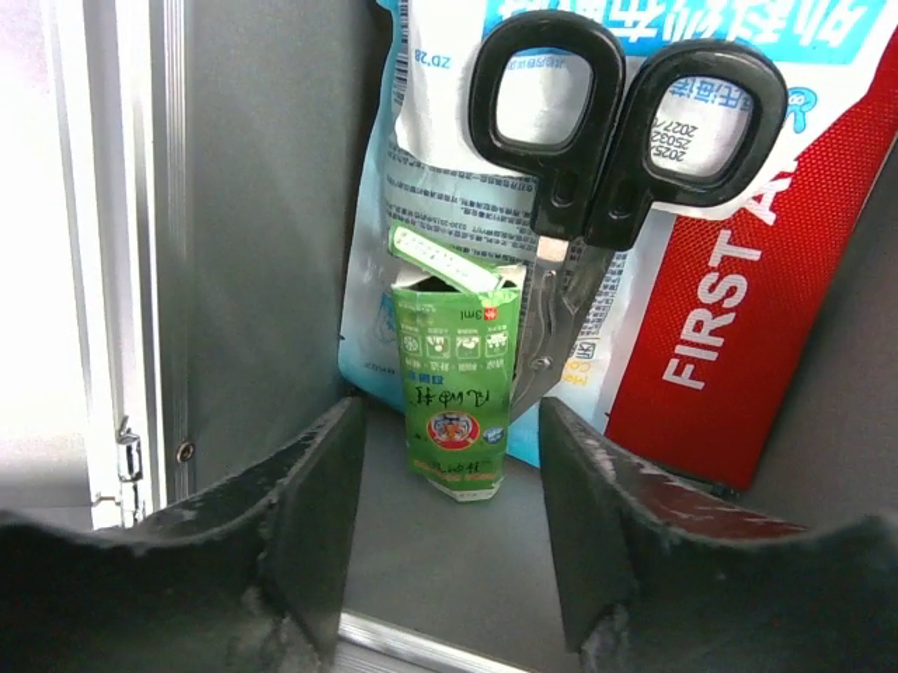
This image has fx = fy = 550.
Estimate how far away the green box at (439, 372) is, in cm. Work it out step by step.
Real size ≈ 3.0 cm
Edge pixels: (400, 369), (510, 380)
Apparent size = √((510 − 400)² + (380 − 369)²) = 111 px
Depth = focal length × real size / apparent size = 550 × 3.0 / 111 = 14.9 cm
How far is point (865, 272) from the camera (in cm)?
15.5
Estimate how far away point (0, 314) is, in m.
0.11
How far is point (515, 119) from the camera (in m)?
0.12
